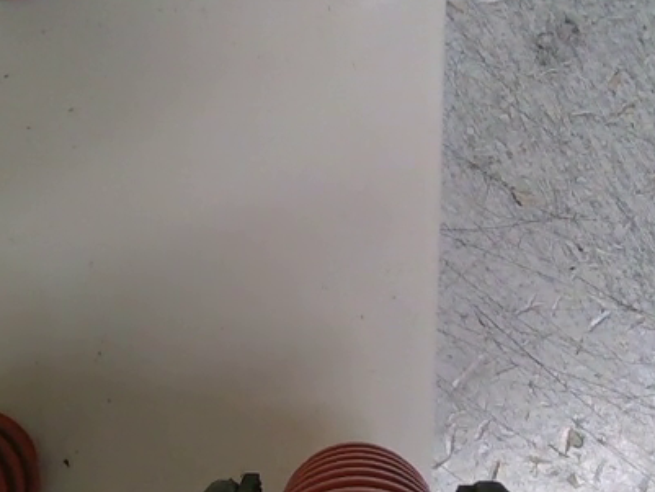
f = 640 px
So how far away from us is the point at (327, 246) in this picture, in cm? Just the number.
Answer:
15.4
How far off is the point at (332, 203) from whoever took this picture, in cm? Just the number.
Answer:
15.6
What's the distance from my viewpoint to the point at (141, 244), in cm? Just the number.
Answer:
15.2
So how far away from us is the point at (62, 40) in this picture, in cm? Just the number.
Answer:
15.7
